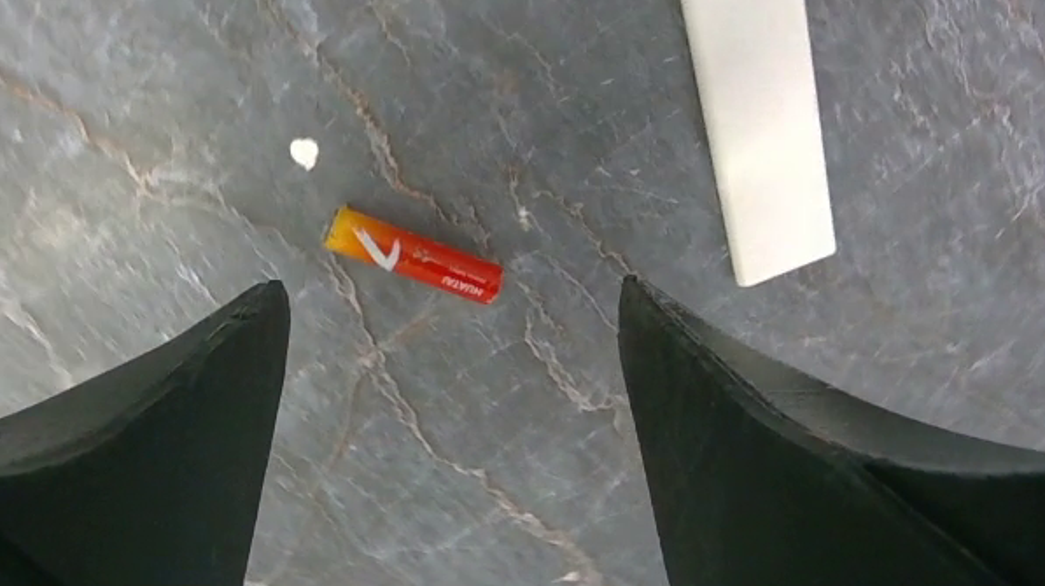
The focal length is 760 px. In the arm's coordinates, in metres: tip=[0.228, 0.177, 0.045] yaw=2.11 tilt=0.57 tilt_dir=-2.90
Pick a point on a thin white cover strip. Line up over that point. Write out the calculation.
Thin white cover strip: pixel (743, 14)
Where the gripper would land: (428, 239)
Gap right in the picture: about 0.074 m
Gap up in the picture: about 0.050 m
Picture right, in the arm's axes = (cos(yaw), sin(yaw)) = (cos(2.11), sin(2.11)) = (-0.513, 0.858)
Picture up, in the arm's axes = (-sin(yaw), cos(yaw)) = (-0.858, -0.513)
Move = gap right * picture right + gap up * picture up = 0.074 * (-0.513, 0.858) + 0.050 * (-0.858, -0.513) = (-0.081, 0.038) m
New position = tip + move = (0.228, 0.177) + (-0.081, 0.038) = (0.147, 0.215) m
Length of the move = sqrt((-0.081)^2 + 0.038^2) = 0.089 m
Already lined up (within 0.02 m)? 0.089 >= 0.02, so no
